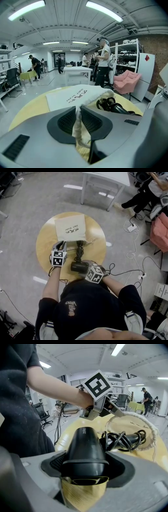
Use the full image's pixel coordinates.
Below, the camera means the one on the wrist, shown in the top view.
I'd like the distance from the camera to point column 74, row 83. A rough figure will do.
Approximately 2.1 m.
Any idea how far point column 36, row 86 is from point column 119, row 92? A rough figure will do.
Approximately 3.3 m.
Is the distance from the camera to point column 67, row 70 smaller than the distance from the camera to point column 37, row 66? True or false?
True.
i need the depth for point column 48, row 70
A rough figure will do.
Approximately 4.7 m.
